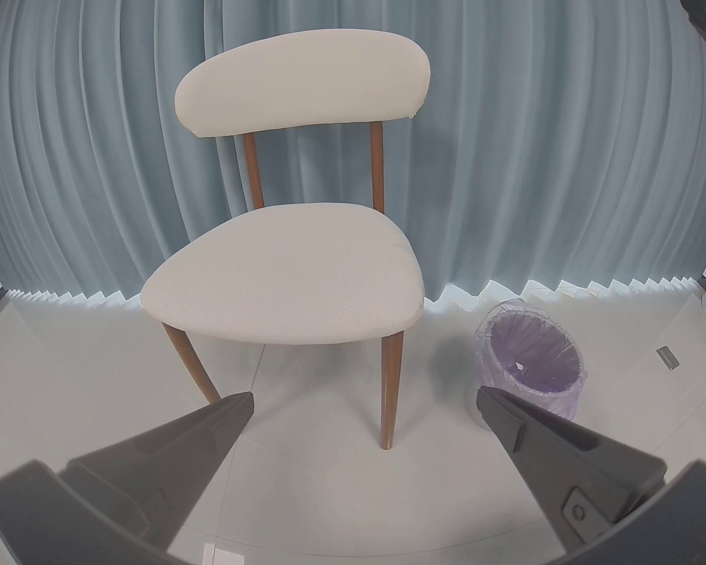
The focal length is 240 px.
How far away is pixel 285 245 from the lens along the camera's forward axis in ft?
1.180

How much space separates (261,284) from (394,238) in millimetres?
205

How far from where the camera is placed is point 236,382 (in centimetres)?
63.6

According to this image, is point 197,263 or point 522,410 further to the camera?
point 197,263

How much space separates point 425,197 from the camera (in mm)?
665

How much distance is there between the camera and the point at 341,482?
1.423 feet

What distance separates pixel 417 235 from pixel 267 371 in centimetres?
62.7

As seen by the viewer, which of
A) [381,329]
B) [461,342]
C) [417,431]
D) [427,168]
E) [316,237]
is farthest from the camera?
[461,342]

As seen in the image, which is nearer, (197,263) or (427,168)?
(197,263)

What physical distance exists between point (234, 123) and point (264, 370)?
63.5cm

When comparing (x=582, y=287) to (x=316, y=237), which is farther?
(x=582, y=287)

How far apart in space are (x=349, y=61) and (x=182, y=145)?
0.523 metres

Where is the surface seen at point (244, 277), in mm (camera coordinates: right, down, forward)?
(-141, -6, 297)

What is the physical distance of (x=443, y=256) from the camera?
0.722 meters

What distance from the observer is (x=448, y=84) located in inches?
17.63

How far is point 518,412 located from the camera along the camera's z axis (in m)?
0.064

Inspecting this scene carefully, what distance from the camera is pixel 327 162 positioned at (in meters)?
0.611

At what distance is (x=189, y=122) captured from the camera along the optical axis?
0.348 m

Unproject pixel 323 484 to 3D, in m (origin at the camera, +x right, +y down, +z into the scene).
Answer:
(-0.068, 0.443, 0.432)

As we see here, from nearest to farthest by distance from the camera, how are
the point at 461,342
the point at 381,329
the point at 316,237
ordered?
the point at 381,329 → the point at 316,237 → the point at 461,342

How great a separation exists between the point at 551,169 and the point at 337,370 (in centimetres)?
90.4

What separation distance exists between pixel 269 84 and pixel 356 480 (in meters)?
0.802

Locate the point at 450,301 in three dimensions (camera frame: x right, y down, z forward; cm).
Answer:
(37.2, 7.5, 87.9)
